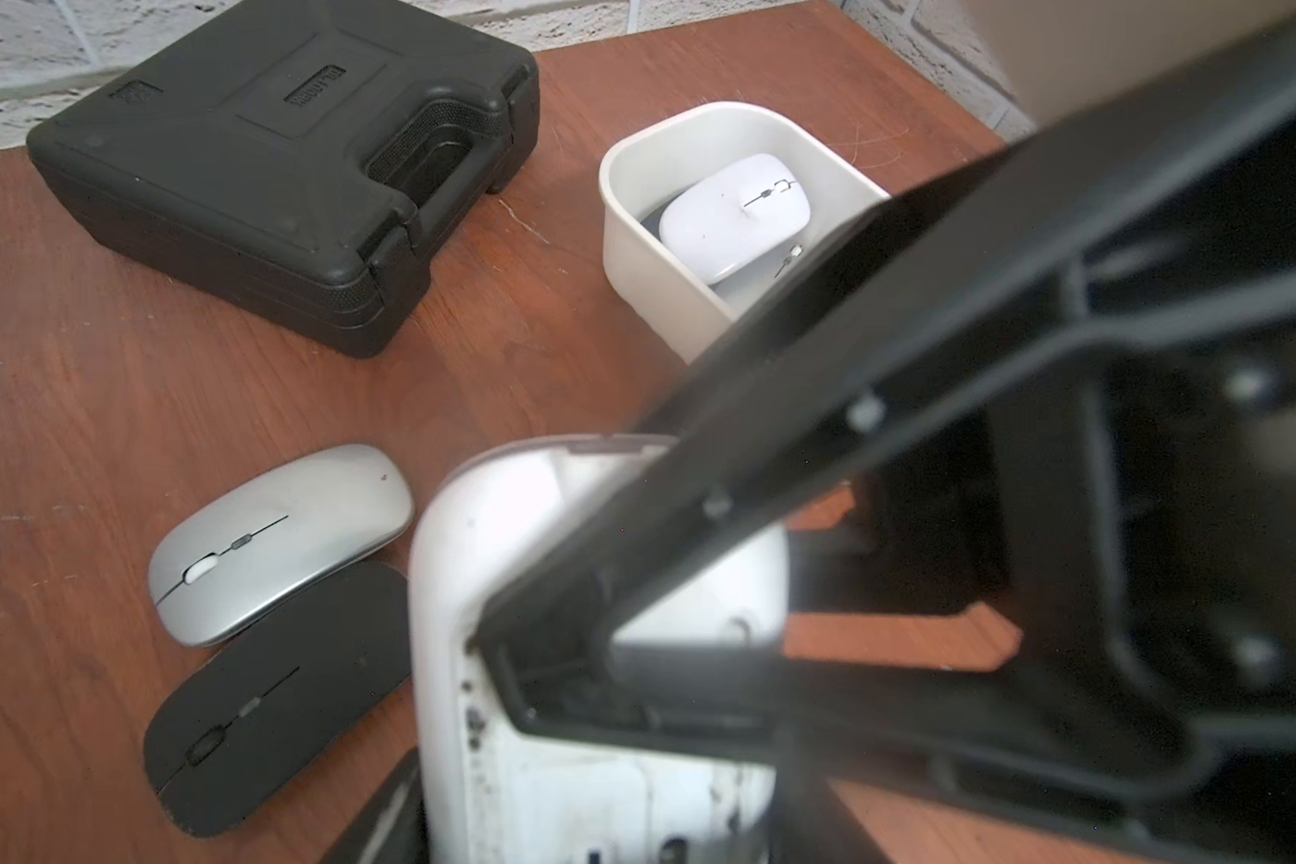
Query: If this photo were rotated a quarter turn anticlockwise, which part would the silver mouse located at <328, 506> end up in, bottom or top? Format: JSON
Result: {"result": "bottom"}
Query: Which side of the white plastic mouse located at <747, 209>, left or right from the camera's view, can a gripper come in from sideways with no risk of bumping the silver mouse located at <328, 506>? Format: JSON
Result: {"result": "right"}
